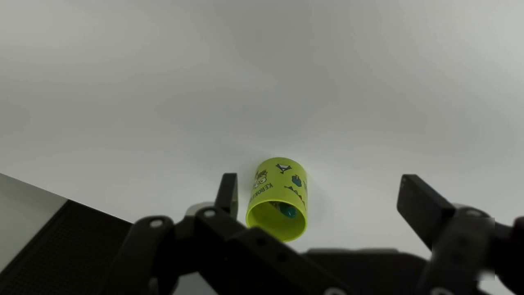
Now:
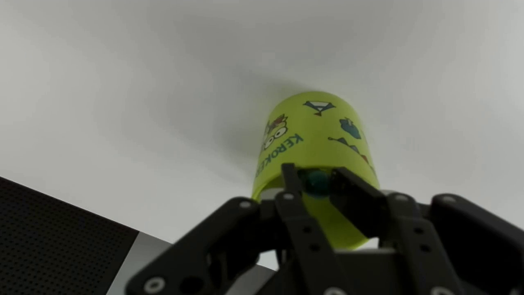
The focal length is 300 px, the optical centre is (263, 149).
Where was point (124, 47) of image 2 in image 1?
[174, 144]
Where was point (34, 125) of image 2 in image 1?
[122, 181]
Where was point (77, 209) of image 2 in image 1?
[125, 228]
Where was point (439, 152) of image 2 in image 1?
[341, 190]
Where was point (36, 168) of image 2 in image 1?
[119, 203]
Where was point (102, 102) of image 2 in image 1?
[161, 169]
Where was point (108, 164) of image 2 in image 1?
[161, 200]
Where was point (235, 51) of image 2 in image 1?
[229, 145]
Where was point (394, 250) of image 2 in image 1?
on the gripper
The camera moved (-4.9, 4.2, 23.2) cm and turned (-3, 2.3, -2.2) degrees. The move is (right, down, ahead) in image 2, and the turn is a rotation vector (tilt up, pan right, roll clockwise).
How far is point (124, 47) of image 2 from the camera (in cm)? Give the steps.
Match in image 1: (174, 144)
Lens distortion: small
Without the rotation = (174, 144) rotated by (3, -2.3, 2.2) degrees = (161, 124)
Shift in y = 124 − 47 = 77 px
Pixels from centre = 124 − 149 = -25 px
Depth = (focal length × move down − pixels from centre × move ahead) / shift = (300 × 4.2 − (-25) × 23.2) / 77 = (1260 − (-580)) / 77 = 1840 / 77 = 23.9 cm
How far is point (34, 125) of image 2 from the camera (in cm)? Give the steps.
Match in image 1: (122, 181)
Lens distortion: small
Without the rotation = (122, 181) rotated by (3, -2.3, 2.2) degrees = (107, 160)
Shift in x = 107 − 34 = 73 px
Pixels from centre = 107 − 263 = -156 px
Depth = (focal length × move right − pixels from centre × move ahead) / shift = (300 × (-4.9) − (-156) × 23.2) / 73 = (-1470 − (-3619.2)) / 73 = 2149.2 / 73 = 29.4 cm
